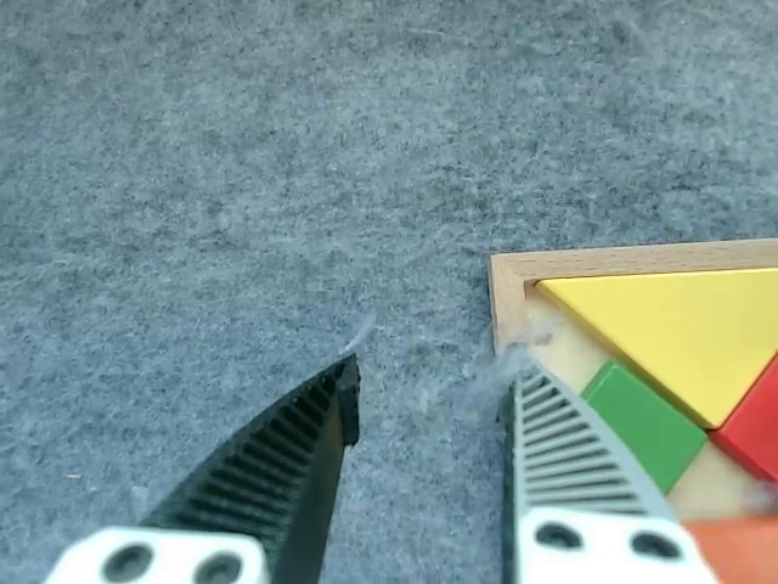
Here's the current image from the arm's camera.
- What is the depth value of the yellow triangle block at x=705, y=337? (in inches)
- 6.6 inches
